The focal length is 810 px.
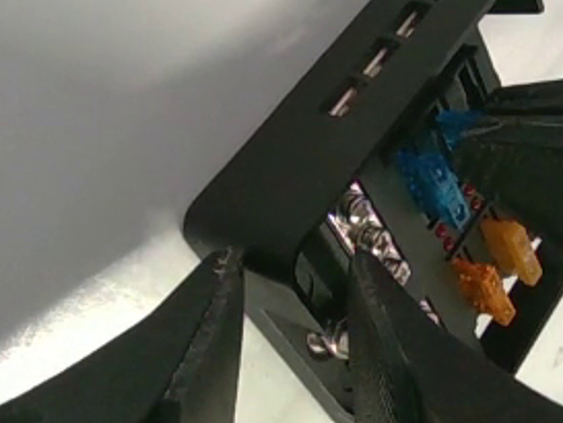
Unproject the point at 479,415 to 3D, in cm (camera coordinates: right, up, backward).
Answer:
(1.8, -1.9, -7.6)

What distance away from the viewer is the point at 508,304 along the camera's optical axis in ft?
0.628

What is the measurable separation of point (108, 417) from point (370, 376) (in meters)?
0.043

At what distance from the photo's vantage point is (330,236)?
153 millimetres

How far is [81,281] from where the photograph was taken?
152 mm

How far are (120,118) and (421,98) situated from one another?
0.059 metres

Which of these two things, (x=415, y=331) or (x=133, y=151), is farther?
(x=133, y=151)

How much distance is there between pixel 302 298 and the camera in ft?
0.495

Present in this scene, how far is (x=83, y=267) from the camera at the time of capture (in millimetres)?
152

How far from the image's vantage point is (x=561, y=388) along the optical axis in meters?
0.299

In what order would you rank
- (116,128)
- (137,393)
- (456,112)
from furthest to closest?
1. (456,112)
2. (116,128)
3. (137,393)

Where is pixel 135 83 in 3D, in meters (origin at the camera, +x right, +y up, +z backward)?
(-0.027, 0.024, -0.150)

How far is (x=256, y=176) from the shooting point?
0.162 metres

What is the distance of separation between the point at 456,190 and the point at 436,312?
0.028 meters

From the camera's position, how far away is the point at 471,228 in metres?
0.185

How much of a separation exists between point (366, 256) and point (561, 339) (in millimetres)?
178

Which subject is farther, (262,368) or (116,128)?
(262,368)

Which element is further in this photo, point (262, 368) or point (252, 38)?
point (262, 368)

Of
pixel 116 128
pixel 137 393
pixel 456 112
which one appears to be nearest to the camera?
pixel 137 393

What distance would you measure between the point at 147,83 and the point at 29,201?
0.031m

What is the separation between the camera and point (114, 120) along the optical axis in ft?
0.488

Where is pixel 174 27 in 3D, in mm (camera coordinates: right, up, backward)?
(-20, 35, -153)

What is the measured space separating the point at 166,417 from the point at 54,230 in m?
0.076
